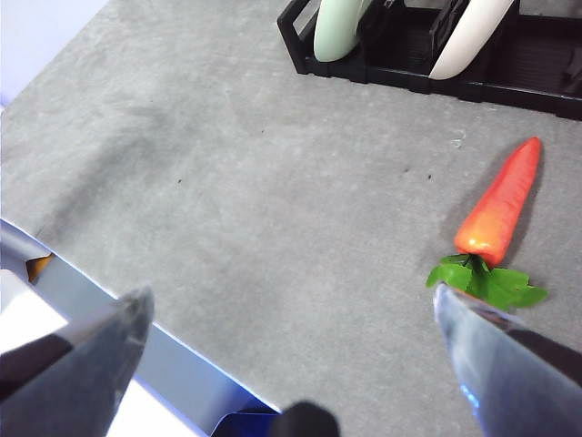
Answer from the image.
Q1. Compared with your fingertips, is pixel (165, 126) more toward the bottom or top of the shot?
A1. top

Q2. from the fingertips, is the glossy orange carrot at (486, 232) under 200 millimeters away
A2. no

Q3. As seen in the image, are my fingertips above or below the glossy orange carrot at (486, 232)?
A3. below

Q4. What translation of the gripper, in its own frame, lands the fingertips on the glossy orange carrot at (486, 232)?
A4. 148 millimeters to the right, 56 millimeters down, 181 millimeters forward

